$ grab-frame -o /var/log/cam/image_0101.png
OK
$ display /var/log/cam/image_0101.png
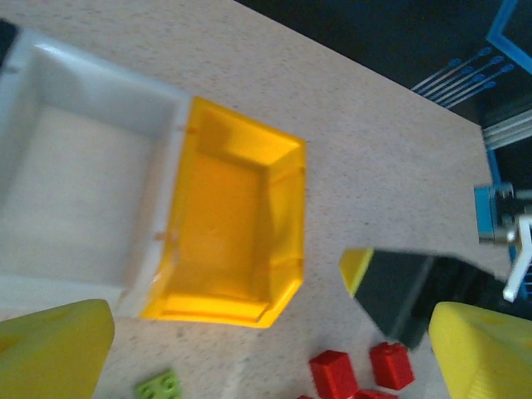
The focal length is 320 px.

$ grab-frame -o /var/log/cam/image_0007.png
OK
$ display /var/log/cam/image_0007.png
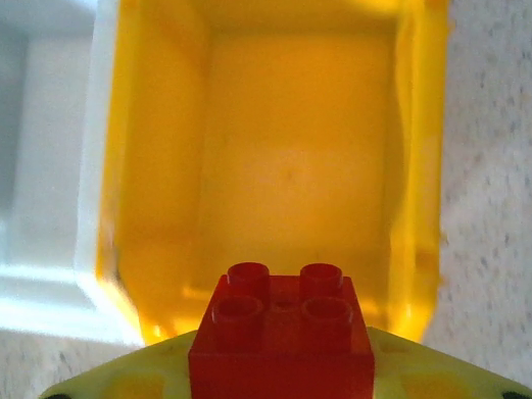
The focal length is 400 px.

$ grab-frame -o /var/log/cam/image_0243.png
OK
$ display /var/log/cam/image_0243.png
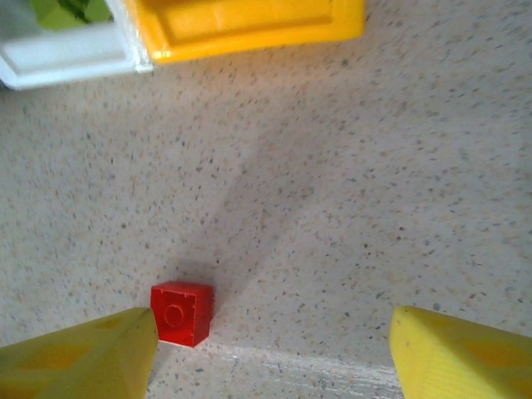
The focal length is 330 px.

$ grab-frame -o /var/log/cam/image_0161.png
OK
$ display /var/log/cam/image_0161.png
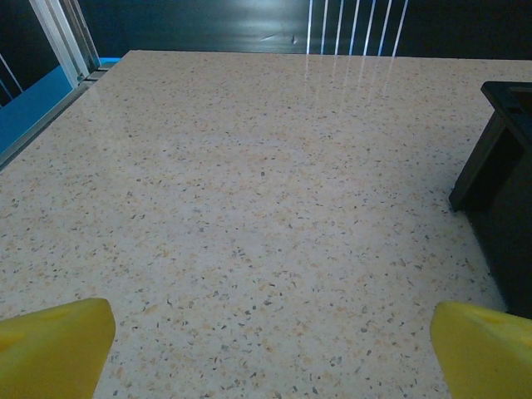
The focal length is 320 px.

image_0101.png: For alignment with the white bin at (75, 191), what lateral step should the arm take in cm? 16.9 cm to the left.
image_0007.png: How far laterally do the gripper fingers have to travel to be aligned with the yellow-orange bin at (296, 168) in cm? 0.8 cm to the right.
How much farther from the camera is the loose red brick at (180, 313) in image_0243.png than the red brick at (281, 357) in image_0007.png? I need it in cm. 12.2 cm.
